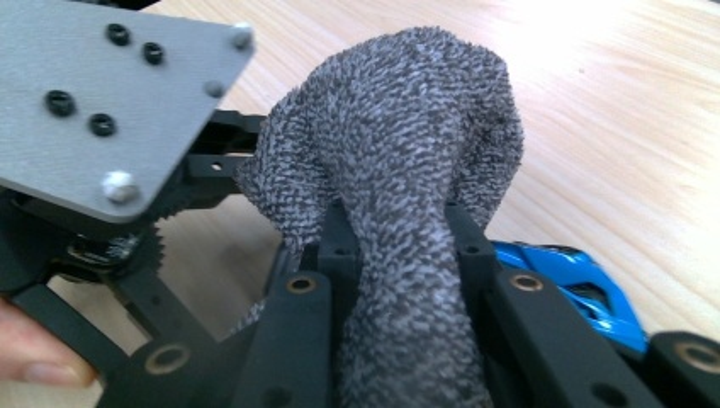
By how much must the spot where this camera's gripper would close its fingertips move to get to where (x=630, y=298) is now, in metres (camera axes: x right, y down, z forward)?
(0.115, 0.037, 0.054)

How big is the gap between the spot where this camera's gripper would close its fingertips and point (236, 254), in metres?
0.11

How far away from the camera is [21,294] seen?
97mm

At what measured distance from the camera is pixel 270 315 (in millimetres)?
60

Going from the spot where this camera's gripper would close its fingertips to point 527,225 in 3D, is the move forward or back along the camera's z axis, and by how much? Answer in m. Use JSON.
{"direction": "forward", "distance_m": 0.078}

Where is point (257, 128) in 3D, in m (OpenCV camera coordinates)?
(-0.045, -0.033, 0.161)

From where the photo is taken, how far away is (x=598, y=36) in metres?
0.26

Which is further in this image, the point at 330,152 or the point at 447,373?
the point at 330,152

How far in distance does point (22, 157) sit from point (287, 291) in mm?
54

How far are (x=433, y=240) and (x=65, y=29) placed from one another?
0.290 ft

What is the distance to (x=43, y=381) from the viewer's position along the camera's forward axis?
102mm

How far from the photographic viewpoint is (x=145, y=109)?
8.0cm

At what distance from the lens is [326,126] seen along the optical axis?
0.288ft

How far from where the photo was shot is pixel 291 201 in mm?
92

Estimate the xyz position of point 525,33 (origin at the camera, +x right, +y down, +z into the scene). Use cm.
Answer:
(12.4, -12.7, 27.3)

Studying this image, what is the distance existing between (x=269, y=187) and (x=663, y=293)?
0.599ft

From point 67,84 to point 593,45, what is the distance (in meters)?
0.30

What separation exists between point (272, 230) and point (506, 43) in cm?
21.4

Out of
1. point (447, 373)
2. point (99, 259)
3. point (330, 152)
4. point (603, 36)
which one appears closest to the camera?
point (447, 373)

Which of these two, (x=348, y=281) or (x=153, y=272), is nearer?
(x=348, y=281)

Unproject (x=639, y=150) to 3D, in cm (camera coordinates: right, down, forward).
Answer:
(16.0, -3.0, 20.9)

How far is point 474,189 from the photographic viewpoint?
0.10 m

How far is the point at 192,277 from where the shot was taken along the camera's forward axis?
0.628 ft

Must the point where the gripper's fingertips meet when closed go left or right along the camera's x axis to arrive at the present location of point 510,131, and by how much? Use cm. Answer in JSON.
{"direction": "right", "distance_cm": 3.1}

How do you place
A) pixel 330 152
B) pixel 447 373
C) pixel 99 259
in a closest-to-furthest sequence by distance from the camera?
pixel 447 373
pixel 330 152
pixel 99 259

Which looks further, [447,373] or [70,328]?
[70,328]

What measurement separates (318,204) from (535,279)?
0.167ft
